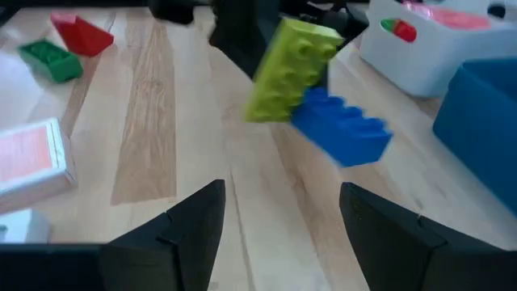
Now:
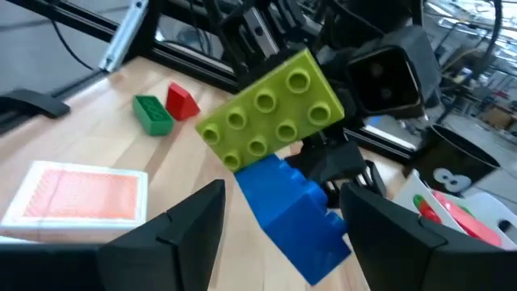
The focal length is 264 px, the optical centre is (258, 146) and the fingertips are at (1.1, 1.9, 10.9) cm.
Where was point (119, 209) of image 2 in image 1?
[31, 163]
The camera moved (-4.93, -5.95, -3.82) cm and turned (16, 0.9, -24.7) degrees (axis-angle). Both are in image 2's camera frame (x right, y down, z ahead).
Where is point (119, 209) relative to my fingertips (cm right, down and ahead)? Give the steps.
Match in image 1: (31, 163)
Lens distortion: small
Without the rotation = (31, 163) rotated by (-16, -0.9, 24.7) degrees = (21, 136)
Shift in x = 21 − 119 = -98 px
Pixels from centre = 21 − 258 = -237 px
Depth = (focal length × move right − pixels from centre × move ahead) / shift = (264 × (-4.93) − (-237) × (-3.82)) / (-98) = (-1301.52 − 905.34) / (-98) = -2206.86 / (-98) = 22.5 cm
Right of the camera ≈ -12.1 cm
Down from the camera ≈ 5.4 cm
Offset = (right, down, depth) − fingertips = (-12.1, 5.4, 22.5) − (1.1, 1.9, 10.9) = (-13.2, 3.5, 11.6) cm
If I closed now, would that point be between the fingertips? no
